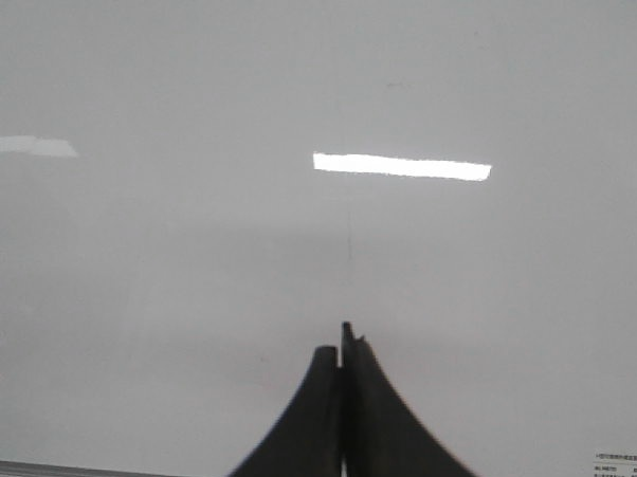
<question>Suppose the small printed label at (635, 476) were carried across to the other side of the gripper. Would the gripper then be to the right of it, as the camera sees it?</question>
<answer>Yes.</answer>
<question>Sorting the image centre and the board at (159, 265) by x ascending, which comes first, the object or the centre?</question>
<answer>The object.</answer>
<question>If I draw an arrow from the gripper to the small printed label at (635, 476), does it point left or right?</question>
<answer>Right.</answer>
